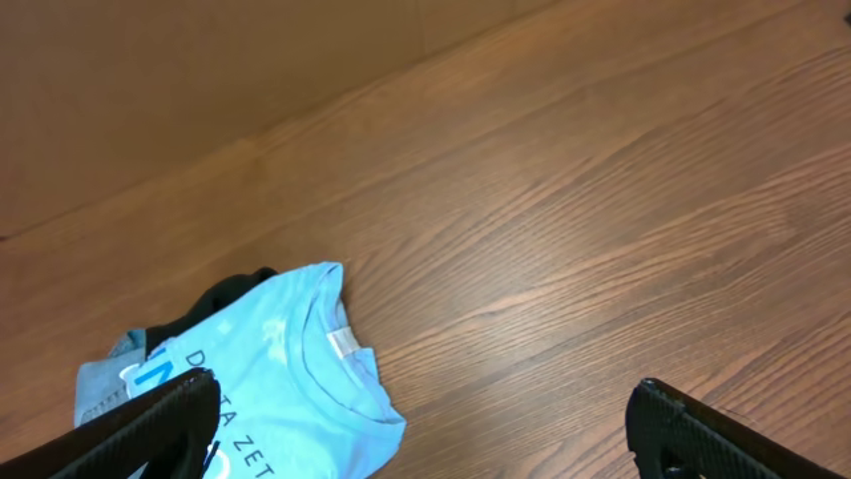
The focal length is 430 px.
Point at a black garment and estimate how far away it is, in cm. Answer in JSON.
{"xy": [229, 290], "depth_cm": 43.7}
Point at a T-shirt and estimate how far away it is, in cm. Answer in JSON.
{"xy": [311, 425], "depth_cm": 40.0}
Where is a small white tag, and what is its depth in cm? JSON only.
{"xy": [341, 337], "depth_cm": 45.2}
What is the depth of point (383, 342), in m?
0.514
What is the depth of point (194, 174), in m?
0.624
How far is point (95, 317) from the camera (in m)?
0.567
